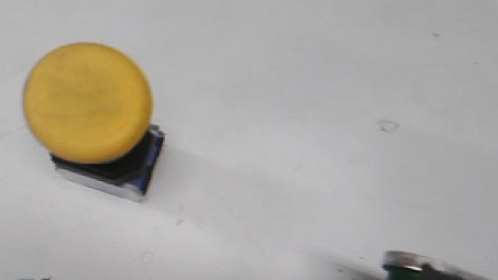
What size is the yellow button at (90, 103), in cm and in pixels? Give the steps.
Physical size ≈ 3.7 cm
Opposite edges: (23, 103), (151, 103)
Apparent size = 151 - 23 = 128 px
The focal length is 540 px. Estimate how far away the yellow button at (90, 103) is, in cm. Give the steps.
Distance = focal length · physical size / apparent size = 540 · 3.7 / 128 = 15.6 cm
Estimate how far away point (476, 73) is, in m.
0.27
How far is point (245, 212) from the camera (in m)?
0.24
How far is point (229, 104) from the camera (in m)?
0.25
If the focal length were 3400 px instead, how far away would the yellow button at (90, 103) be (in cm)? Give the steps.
Distance = focal length · physical size / apparent size = 3400 · 3.7 / 128 = 98.3 cm
